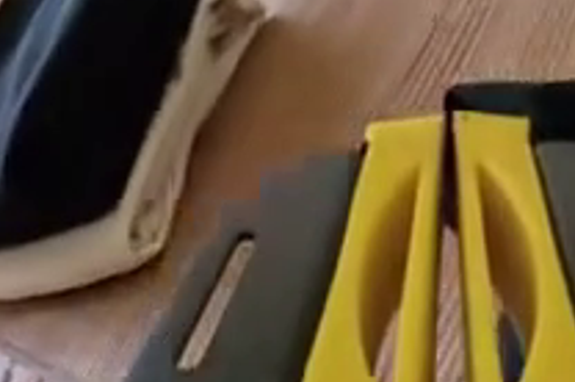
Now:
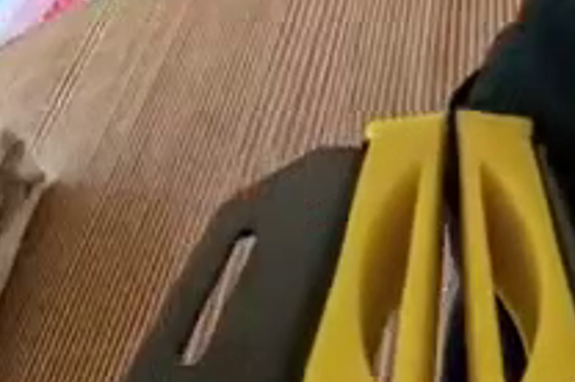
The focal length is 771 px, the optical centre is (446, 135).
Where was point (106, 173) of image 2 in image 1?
[318, 12]
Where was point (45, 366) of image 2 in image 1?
[233, 181]
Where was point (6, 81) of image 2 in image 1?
out of view
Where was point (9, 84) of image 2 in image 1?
out of view
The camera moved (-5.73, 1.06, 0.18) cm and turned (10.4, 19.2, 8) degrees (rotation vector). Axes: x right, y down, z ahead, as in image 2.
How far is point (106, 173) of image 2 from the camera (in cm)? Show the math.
In image 1: (318, 12)
Lens distortion: too large to triangulate
Depth by eye ≈ 63.8 cm
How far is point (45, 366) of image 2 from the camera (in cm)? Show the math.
In image 1: (233, 181)
Lens distortion: too large to triangulate
Depth by eye ≈ 49.3 cm
